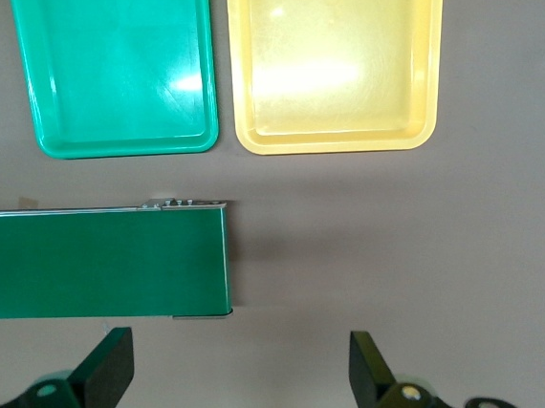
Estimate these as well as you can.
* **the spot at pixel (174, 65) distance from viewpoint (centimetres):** 50
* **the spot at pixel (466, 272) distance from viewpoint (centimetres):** 56
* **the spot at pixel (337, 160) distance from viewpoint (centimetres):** 53
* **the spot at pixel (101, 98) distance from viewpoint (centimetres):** 51
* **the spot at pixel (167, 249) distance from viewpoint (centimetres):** 49
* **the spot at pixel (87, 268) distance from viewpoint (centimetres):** 49
